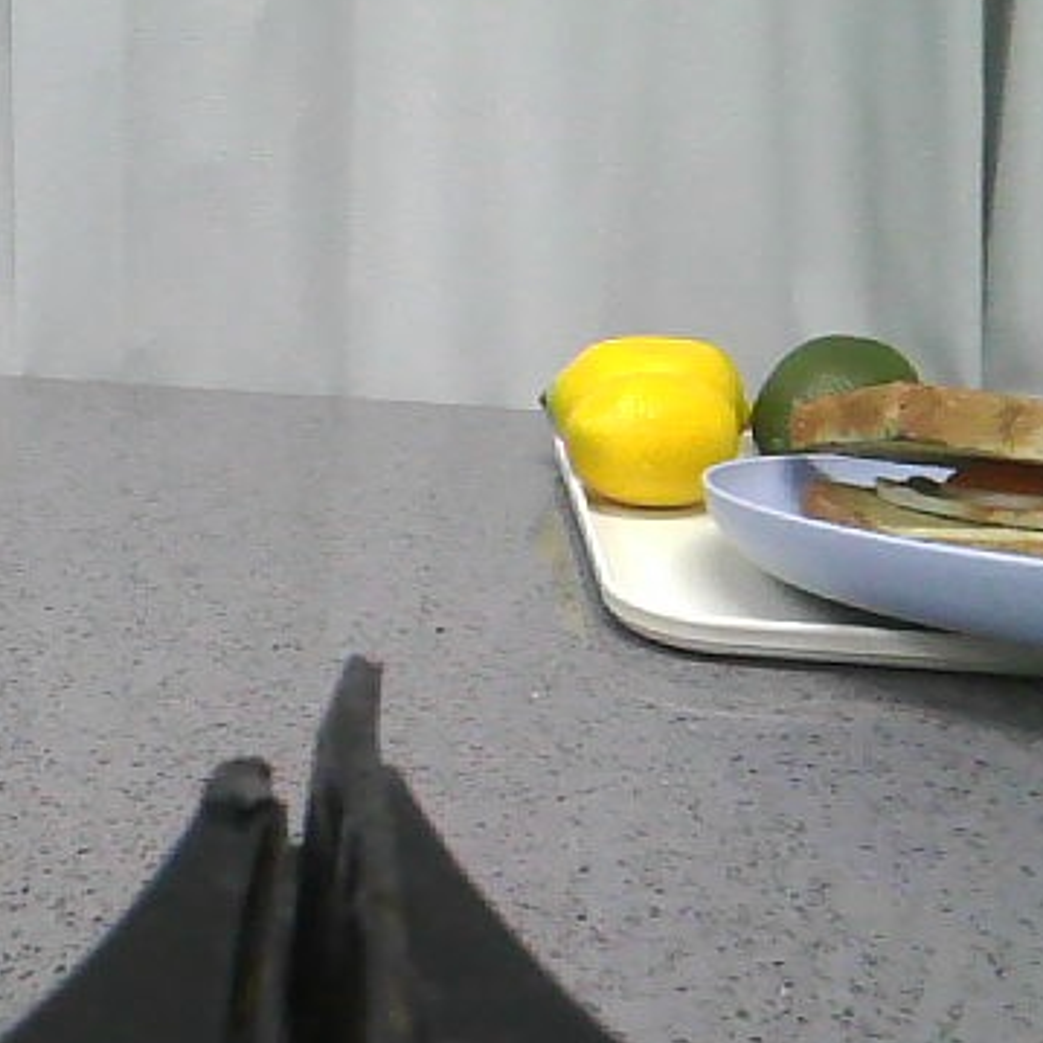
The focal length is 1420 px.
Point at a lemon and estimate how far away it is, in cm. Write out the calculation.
Position in the image: (652, 431)
Edges: (565, 440), (739, 440)
Span in pixels = 739 − 565 = 174 px
Actual span ≈ 7.1 cm
Depth = focal length × actual span ÷ span in pixels = 1420 × 7.1 ÷ 174 = 57.9 cm
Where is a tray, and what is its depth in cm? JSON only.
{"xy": [678, 582], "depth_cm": 51.5}
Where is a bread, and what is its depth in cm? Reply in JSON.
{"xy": [904, 416], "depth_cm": 44.7}
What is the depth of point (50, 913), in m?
0.303
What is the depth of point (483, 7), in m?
0.732
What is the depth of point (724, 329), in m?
0.777
